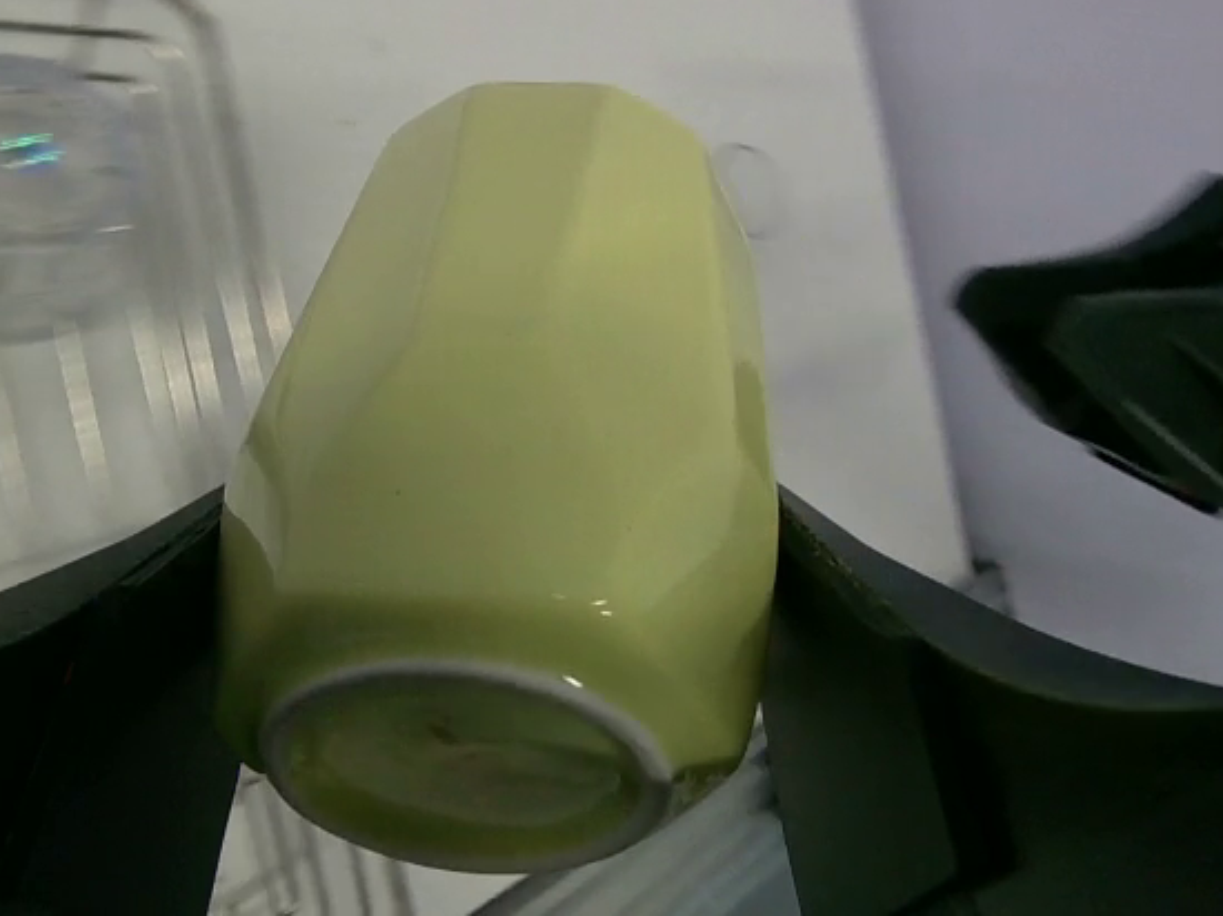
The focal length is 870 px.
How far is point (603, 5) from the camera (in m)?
0.625
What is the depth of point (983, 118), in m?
0.781
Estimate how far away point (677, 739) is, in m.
0.092
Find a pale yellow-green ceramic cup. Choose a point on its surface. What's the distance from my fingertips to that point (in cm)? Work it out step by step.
Where the fingertips would meet: pixel (513, 491), depth: about 14.9 cm
Pale yellow-green ceramic cup: pixel (499, 532), depth: about 8.8 cm
Ahead = object depth - fingertip depth = 8.8 - 14.9 = -6.1 cm
Right of the fingertips: about 0.1 cm
Down from the fingertips: about -0.3 cm
Straight-line distance = sqrt(ahead^2 + right^2 + down^2) = sqrt((-6.1)^2 + 0.1^2 + (-0.3)^2) = 6.1 cm
